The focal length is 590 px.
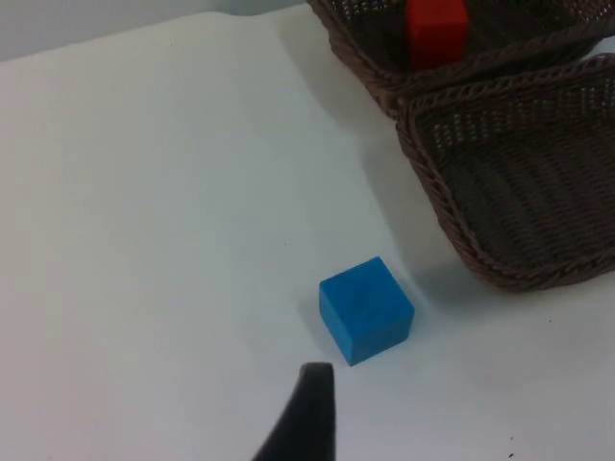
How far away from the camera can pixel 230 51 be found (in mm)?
633

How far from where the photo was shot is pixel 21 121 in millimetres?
579

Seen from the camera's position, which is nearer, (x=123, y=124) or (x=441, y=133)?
(x=441, y=133)

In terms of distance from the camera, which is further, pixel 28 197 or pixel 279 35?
pixel 279 35

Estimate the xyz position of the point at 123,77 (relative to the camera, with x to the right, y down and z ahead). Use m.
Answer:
(-0.193, -0.170, 0.613)

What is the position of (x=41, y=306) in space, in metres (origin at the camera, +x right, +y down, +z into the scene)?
(-0.209, 0.051, 0.463)

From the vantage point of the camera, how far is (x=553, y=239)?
1.541ft

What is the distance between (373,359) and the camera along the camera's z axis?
0.432m

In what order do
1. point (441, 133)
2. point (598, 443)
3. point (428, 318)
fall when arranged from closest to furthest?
1. point (598, 443)
2. point (428, 318)
3. point (441, 133)

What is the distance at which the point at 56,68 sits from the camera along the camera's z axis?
2.040 ft

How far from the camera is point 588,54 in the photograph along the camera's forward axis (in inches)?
24.17

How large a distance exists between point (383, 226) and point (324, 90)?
0.176m

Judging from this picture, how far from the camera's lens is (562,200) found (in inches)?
19.37

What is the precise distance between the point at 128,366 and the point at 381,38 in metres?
0.405

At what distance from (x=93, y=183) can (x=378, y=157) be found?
259 mm

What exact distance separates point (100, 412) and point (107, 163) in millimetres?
236

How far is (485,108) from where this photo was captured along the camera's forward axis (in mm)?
505

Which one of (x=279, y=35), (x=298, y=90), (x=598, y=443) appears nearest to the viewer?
(x=598, y=443)

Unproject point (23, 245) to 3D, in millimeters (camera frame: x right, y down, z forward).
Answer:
(-240, 3, 496)

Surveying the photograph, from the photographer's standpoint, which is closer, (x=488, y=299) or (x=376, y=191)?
(x=488, y=299)

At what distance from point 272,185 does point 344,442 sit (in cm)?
23.2

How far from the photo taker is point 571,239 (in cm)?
47.0

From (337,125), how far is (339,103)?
0.030 meters
